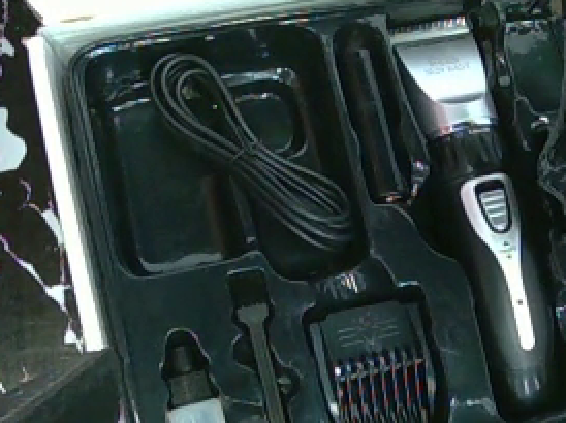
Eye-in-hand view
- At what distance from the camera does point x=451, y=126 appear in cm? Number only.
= 34.6
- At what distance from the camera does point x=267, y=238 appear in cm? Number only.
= 32.8
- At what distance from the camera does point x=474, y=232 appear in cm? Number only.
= 33.4
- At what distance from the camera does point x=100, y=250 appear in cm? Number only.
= 31.9
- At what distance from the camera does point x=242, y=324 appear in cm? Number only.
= 31.6
